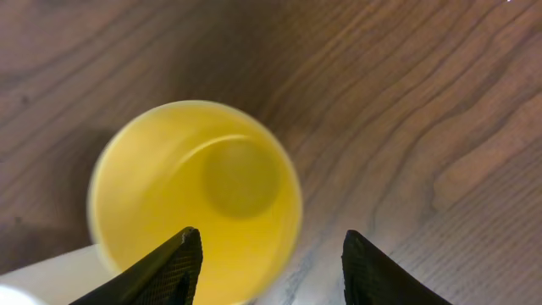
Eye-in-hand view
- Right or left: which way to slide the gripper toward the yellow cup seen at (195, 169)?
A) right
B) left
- B
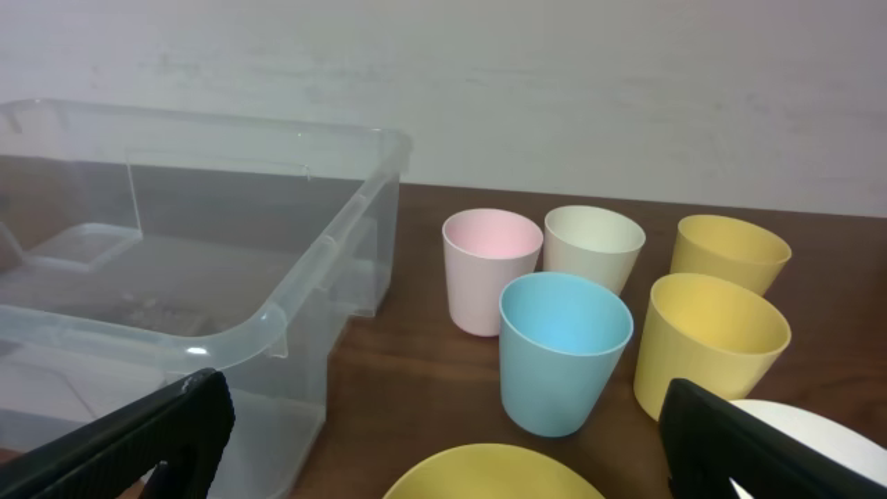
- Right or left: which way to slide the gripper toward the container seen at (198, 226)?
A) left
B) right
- A
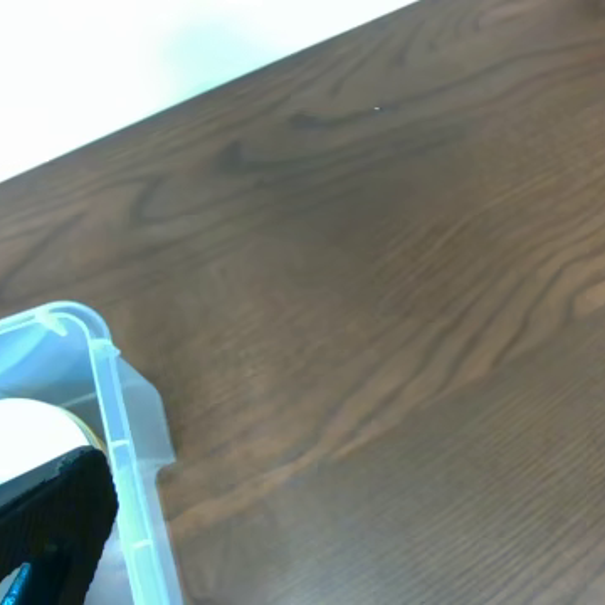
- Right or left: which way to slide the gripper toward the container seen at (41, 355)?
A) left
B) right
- A
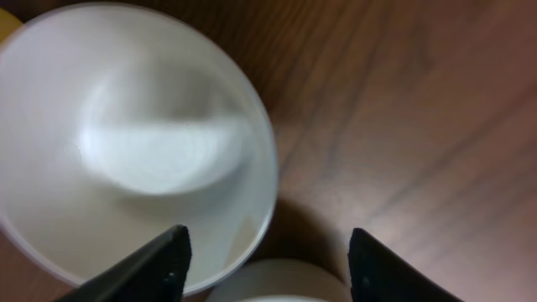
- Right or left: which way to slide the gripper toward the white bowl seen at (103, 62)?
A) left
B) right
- A
